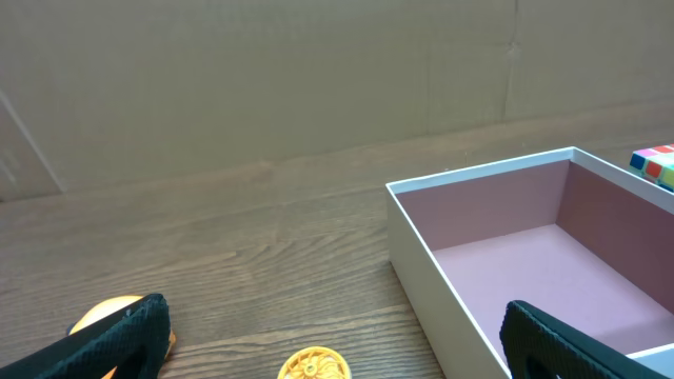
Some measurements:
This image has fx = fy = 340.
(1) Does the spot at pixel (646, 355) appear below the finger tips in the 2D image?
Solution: Yes.
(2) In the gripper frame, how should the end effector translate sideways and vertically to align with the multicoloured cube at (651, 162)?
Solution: The gripper should go 32.9 centimeters right and 5.7 centimeters down.
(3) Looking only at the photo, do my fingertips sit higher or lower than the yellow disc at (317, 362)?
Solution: The fingertips are higher in the photo.
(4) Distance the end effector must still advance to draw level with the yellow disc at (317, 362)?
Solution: Roughly 9.1 centimeters ahead of the tips.
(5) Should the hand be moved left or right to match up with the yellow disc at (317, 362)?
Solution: From what I can see, left.
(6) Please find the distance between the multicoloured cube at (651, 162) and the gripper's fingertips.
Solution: The gap is 42.5 centimeters.
